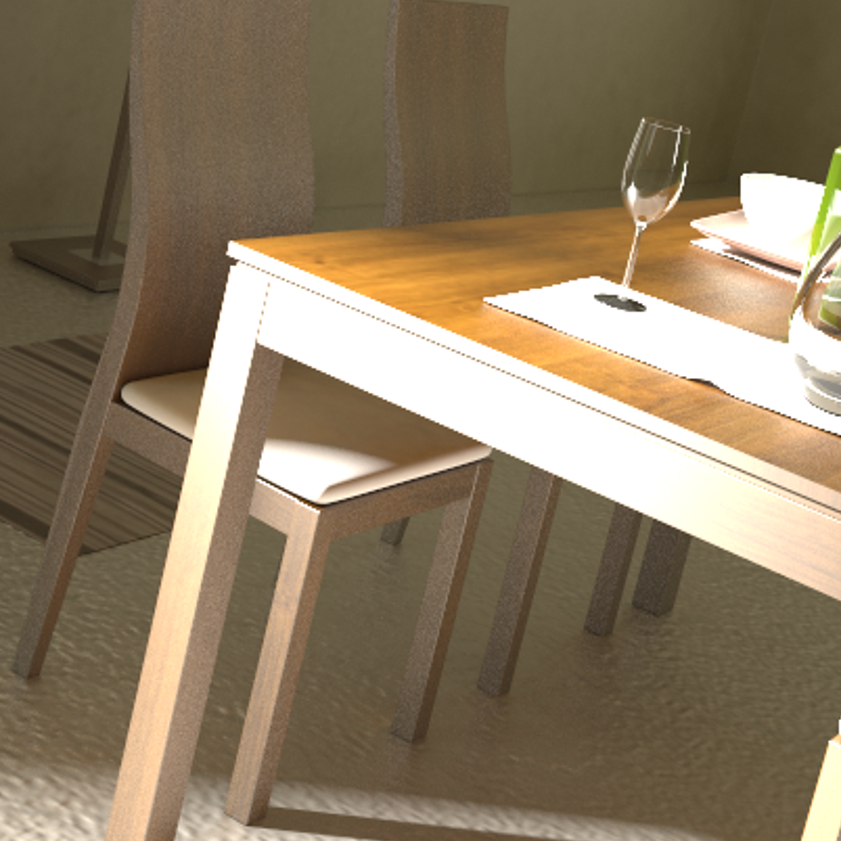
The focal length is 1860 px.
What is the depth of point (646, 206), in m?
2.249
